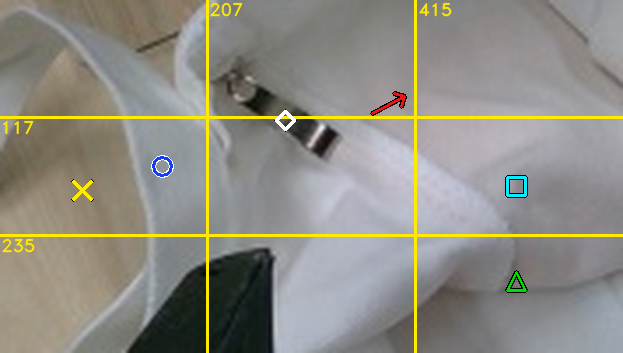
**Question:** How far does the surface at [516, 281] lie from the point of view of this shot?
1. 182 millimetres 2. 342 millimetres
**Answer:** 1.

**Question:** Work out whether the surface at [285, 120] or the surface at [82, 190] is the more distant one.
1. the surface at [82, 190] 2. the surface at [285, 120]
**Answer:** 1.

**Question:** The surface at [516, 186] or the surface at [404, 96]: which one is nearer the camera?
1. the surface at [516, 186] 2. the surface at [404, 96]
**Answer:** 1.

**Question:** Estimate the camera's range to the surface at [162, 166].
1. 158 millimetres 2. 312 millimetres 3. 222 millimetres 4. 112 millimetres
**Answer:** 1.

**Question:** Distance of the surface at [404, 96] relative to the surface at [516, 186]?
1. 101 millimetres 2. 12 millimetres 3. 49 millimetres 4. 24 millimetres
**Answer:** 3.

